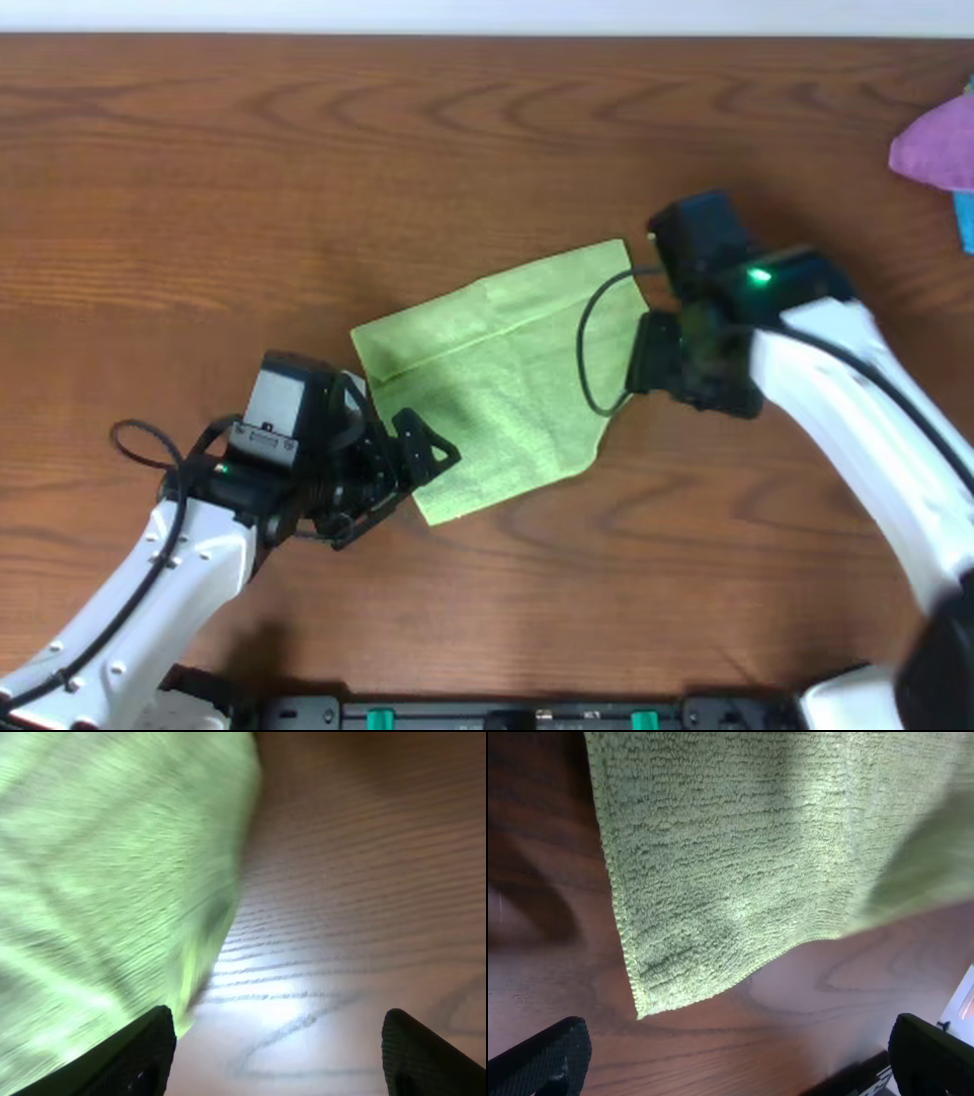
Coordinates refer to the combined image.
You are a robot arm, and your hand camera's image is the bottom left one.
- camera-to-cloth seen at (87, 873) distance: 19.0 cm
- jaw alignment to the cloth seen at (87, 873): 11.0 cm left, 1.3 cm up
